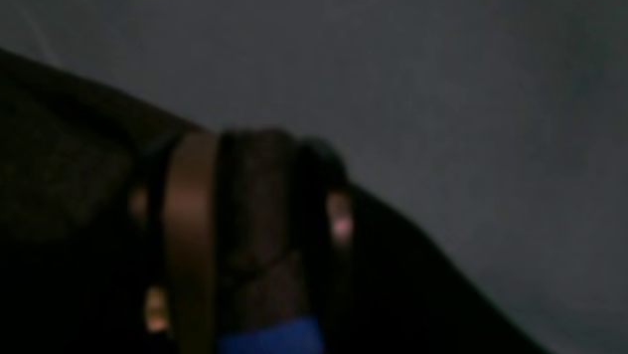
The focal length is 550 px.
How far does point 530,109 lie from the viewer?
111 mm

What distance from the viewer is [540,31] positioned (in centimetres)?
11.0

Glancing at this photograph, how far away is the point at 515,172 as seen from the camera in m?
0.112

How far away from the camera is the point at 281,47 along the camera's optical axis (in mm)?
136

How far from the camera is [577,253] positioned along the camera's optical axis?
0.108 metres

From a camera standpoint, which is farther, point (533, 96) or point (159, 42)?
point (159, 42)

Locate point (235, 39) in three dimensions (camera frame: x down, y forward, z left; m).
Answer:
(-0.036, 0.143, 0.021)

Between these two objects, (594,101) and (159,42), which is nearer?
(594,101)

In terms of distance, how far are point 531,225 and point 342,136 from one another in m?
0.044

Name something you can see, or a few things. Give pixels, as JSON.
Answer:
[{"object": "T-shirt", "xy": [16, 245]}]

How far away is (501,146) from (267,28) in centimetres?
6.3

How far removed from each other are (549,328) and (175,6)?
12.2 centimetres

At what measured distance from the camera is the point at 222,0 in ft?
0.475

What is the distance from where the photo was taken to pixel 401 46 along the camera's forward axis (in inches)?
4.83

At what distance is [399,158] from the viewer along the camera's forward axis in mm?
122

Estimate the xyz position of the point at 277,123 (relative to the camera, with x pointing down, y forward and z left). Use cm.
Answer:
(-1.3, 13.6, 1.0)

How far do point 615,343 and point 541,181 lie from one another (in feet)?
0.107
